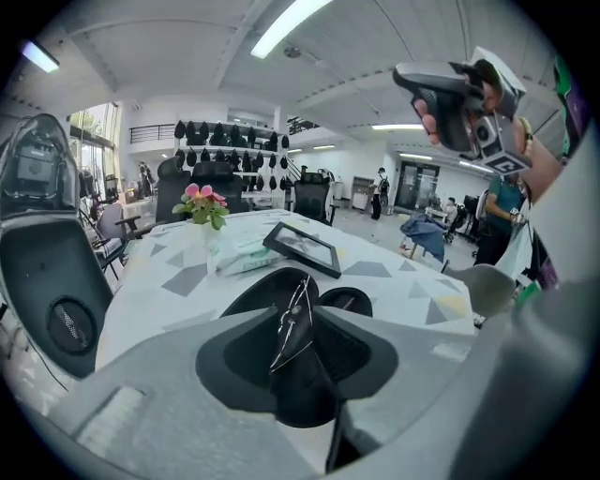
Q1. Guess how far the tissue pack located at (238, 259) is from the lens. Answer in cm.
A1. roughly 23.6 centimetres

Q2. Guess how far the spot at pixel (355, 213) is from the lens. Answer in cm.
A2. roughly 478.9 centimetres

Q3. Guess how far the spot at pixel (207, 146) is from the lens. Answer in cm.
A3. roughly 173.8 centimetres

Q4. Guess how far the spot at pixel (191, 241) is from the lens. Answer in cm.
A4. roughly 33.7 centimetres

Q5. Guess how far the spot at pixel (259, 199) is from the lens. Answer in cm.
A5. roughly 320.9 centimetres

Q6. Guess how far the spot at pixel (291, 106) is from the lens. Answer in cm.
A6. roughly 265.3 centimetres

